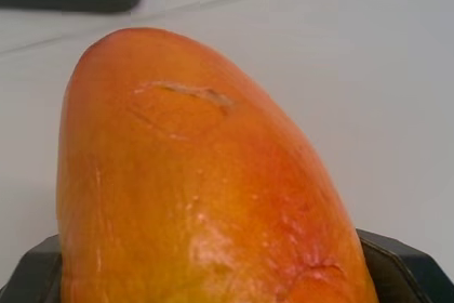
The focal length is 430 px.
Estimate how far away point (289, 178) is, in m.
0.064
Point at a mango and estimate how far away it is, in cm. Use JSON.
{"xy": [216, 267], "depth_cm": 5.6}
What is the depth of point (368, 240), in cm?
8.0
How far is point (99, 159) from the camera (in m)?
0.064
